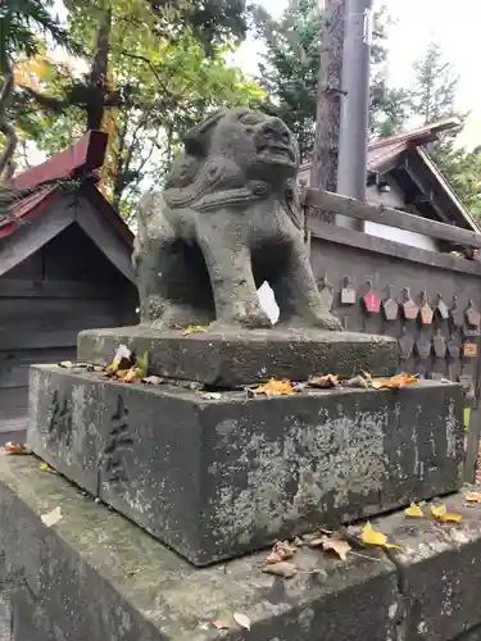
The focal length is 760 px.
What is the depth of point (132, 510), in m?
2.17
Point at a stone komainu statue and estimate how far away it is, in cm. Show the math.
Pixel: (228, 230)
Opposite edges: (216, 324), (241, 109)
Apparent size = √((241 − 216)² + (324 − 109)²) = 216 px
Actual size ≈ 70.0 cm
Distance from the camera = focal length × actual size ÷ apparent size = 760 × 70.0 ÷ 216 = 246.3 cm
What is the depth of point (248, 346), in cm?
211.2
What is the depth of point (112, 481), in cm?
226.5
